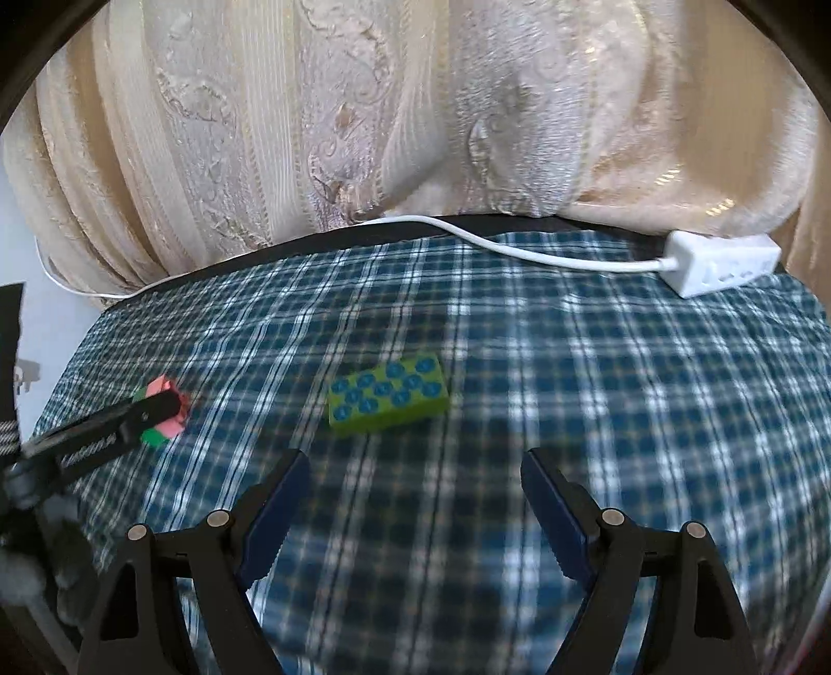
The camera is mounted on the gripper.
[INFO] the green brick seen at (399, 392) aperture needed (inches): 1.2
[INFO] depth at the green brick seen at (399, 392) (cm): 15.5
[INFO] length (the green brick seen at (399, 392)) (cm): 5.9
